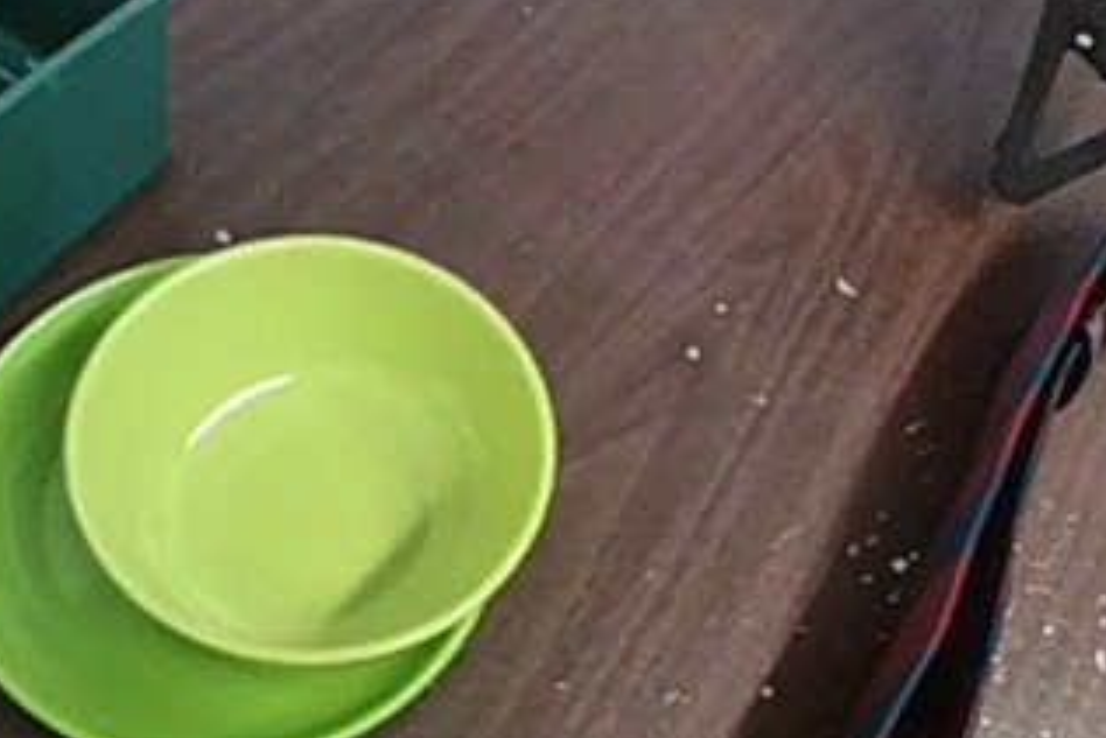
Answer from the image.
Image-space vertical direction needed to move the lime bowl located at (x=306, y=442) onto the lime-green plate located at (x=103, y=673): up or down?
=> Down
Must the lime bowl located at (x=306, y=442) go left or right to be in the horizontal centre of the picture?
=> Right
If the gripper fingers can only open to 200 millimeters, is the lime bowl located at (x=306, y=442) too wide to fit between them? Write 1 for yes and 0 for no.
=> 0
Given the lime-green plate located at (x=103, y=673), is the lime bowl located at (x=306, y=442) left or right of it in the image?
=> Right
